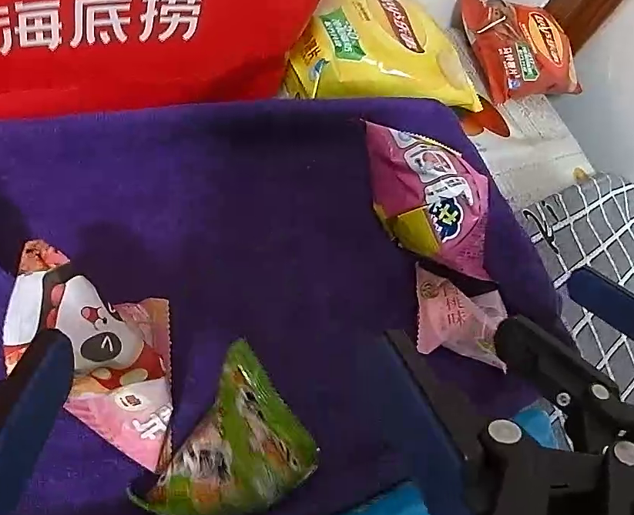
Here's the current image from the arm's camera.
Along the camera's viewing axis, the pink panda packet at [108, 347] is 14.7 centimeters out.
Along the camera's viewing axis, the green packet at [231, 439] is 16.1 centimeters out.
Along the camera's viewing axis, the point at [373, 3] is 33.9 centimeters out.
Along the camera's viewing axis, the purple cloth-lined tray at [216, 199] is 25.4 centimeters out.
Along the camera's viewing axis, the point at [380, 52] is 31.7 centimeters out.
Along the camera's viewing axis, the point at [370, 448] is 22.5 centimeters out.
